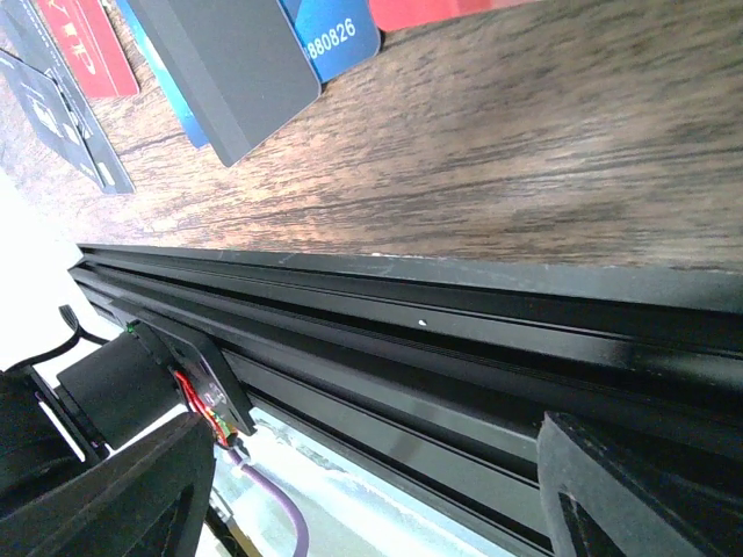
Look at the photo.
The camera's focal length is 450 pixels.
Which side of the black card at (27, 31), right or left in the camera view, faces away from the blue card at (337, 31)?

Left.

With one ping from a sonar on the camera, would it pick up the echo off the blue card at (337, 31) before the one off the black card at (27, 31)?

Yes.

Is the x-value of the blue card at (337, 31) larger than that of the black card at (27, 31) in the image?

Yes.

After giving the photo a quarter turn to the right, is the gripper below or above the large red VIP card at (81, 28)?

Below.

